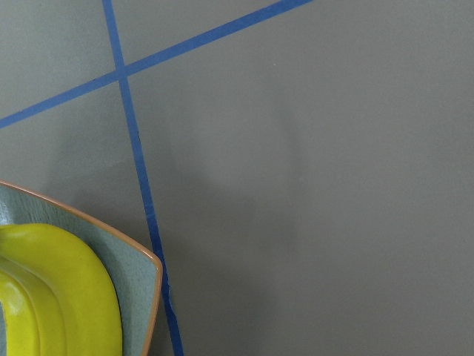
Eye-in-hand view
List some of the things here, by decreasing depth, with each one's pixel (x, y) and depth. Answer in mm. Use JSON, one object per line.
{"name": "yellow banana", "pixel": [22, 338], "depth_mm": 287}
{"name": "yellow banana", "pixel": [47, 309], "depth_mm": 273}
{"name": "yellow banana", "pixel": [84, 292], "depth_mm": 261}
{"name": "gray square plate", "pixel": [135, 273], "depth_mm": 260}

